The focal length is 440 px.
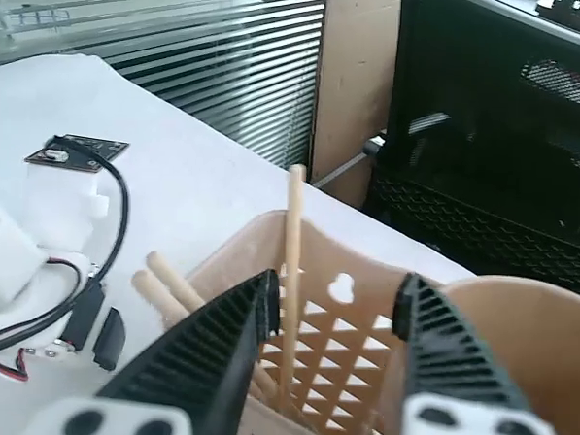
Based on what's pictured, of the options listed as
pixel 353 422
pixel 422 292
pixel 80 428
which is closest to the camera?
pixel 80 428

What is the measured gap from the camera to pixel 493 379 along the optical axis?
3.38 inches

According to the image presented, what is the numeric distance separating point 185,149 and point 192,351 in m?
0.400

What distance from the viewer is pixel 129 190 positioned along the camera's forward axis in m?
0.409

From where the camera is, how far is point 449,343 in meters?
0.095

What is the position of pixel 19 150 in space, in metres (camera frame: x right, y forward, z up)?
(-0.258, 0.425, 0.064)

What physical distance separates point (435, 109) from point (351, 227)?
309 millimetres

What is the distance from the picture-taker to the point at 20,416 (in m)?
0.260

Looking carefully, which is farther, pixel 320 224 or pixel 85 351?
pixel 320 224

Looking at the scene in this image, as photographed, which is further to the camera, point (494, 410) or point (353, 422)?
point (353, 422)

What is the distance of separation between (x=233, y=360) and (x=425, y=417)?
0.041 m

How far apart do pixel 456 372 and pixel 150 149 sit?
42.6 cm

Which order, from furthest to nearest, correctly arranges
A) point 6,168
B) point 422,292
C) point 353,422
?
1. point 6,168
2. point 353,422
3. point 422,292

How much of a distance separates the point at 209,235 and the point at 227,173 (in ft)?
0.302

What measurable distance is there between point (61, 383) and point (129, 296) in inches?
2.79

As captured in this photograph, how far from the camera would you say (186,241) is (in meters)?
0.375

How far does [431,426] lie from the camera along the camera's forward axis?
0.072 m

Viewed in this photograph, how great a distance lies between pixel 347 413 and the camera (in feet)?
0.813

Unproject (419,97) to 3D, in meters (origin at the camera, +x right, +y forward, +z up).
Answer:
(0.189, 0.637, 0.176)

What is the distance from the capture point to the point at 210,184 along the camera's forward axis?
1.429 feet

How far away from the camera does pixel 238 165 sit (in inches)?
18.31

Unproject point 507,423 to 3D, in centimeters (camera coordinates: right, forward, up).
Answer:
(3.7, 7.4, -3.5)
